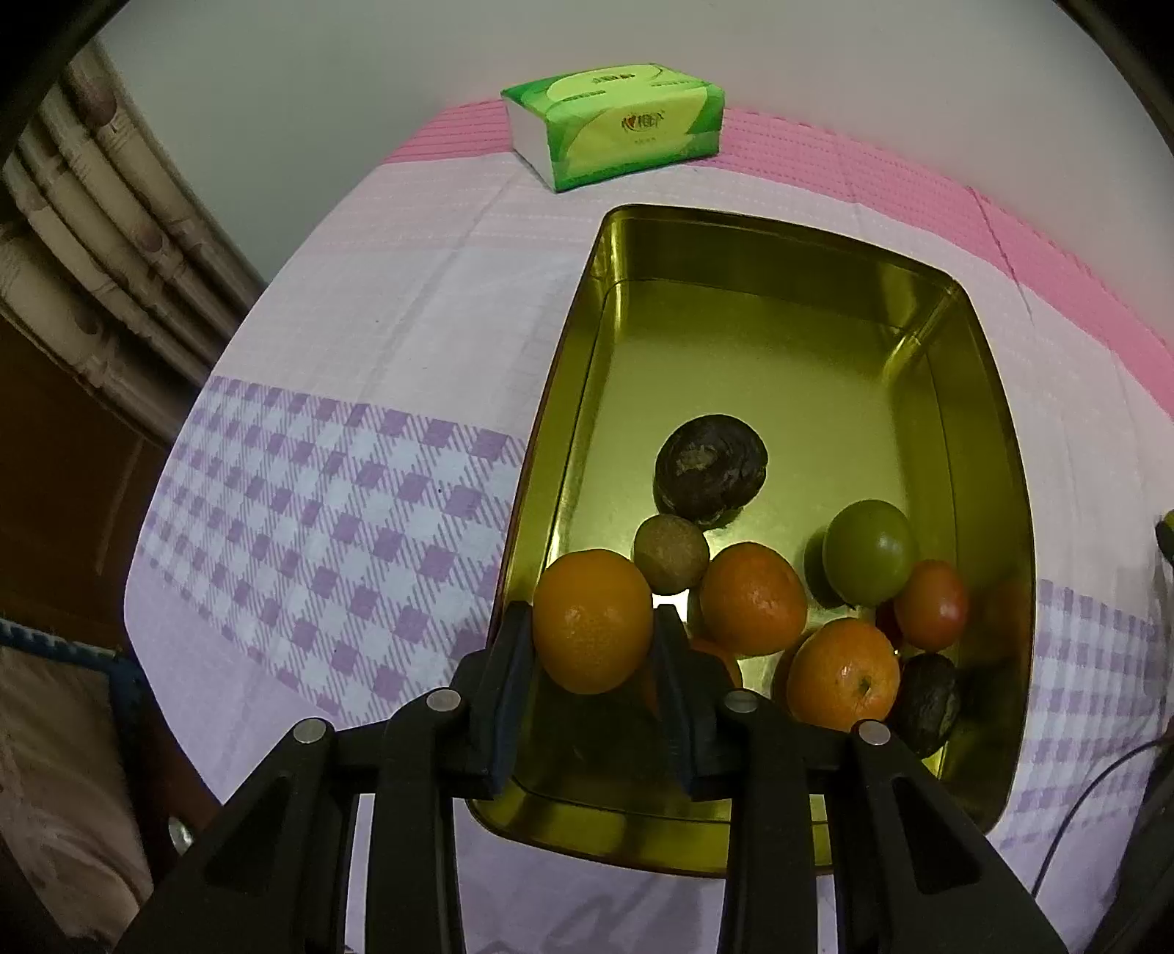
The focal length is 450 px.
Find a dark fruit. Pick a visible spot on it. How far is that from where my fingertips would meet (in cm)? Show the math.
Where the fingertips would meet: at (587, 614), depth ≈ 13.1 cm
Dark fruit: at (711, 468), depth ≈ 14.4 cm
Ahead = object depth − fingertip depth = 14.4 − 13.1 = 1.3 cm
Right of the fingertips ≈ 4.0 cm
Down from the fingertips ≈ -4.4 cm
Straight-line distance = √(ahead² + right² + down²) = √(1.3² + 4.0² + (-4.4)²) = 6.1 cm
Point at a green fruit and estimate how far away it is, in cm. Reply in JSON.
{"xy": [870, 548], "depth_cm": 12.5}
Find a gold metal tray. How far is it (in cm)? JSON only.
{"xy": [845, 349], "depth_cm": 18.4}
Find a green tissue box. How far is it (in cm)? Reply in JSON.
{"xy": [596, 124], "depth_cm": 20.6}
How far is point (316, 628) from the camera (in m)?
0.164
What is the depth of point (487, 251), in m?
0.231
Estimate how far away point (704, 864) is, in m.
0.086
